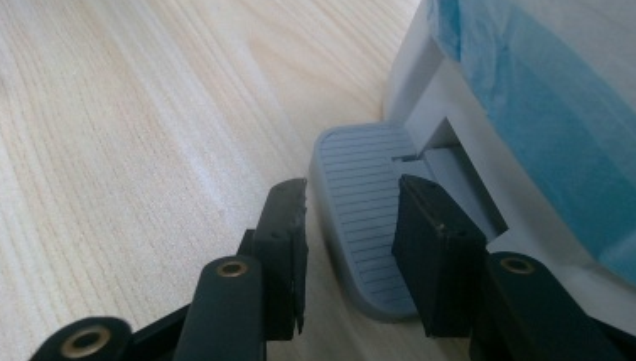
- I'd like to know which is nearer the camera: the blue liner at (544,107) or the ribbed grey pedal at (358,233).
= blue liner
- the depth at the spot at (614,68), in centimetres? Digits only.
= 5.1
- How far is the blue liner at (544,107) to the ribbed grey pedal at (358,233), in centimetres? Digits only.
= 6.1
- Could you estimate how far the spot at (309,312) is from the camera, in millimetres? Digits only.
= 108
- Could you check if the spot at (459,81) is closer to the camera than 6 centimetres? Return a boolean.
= False
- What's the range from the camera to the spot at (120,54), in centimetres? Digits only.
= 14.4
